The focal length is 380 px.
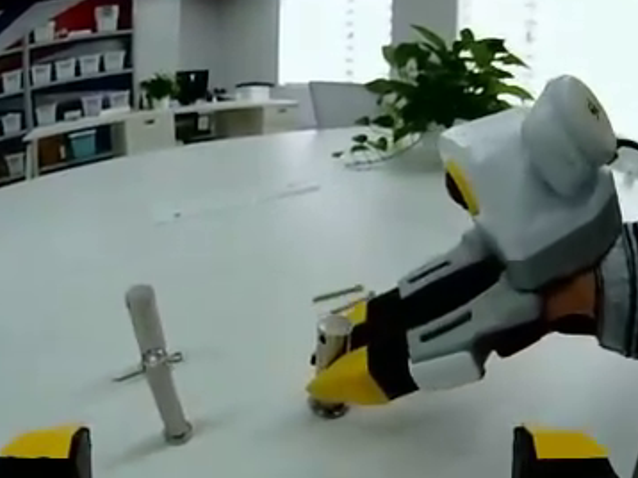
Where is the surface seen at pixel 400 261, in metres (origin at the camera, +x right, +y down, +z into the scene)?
(0.091, 0.024, 0.415)

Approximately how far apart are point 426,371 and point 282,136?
1.172 meters

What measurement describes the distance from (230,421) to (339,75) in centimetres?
381.2

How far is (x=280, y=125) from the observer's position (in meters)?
3.410

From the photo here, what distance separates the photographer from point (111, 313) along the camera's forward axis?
296 millimetres

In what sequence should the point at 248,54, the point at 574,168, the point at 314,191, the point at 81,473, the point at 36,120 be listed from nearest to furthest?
the point at 81,473 < the point at 574,168 < the point at 314,191 < the point at 36,120 < the point at 248,54

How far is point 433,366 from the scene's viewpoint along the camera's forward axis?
6.22 inches

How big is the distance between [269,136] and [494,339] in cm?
118.3

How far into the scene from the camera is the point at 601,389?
0.731 feet

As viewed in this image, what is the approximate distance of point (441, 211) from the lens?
0.586m

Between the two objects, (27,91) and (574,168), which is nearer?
(574,168)

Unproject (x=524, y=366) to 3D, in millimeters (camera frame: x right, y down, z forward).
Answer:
(165, 97, 256)

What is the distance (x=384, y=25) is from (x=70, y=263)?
11.151 feet

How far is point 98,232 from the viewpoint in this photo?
1.514 ft

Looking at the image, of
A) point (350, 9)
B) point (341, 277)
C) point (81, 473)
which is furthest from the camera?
point (350, 9)

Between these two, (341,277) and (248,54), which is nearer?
(341,277)

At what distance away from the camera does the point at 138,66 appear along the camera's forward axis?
4347 mm

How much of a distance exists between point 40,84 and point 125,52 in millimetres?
1233

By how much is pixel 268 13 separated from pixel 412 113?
4320 millimetres

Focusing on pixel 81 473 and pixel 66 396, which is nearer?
pixel 81 473

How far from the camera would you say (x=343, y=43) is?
3.426 m

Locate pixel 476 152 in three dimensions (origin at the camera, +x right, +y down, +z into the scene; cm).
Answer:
(6.2, -3.5, 13.7)

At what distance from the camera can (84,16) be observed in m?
3.753
